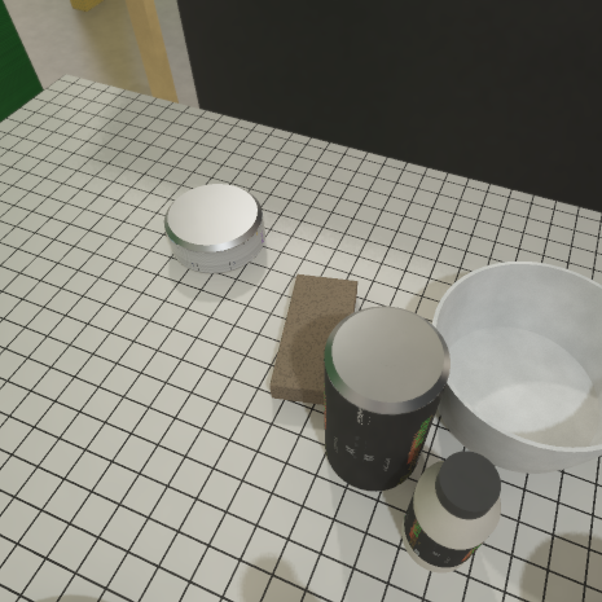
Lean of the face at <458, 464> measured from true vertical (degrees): 90
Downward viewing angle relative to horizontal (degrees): 52
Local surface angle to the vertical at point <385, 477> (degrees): 0
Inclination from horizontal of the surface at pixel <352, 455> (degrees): 90
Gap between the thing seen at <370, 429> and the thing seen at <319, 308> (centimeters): 0.4
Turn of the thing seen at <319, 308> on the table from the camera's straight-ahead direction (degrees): 13
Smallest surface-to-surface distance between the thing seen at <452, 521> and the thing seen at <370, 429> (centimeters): 1.4
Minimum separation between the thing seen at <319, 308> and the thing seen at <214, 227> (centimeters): 5.1
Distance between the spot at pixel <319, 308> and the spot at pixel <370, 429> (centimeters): 16.0
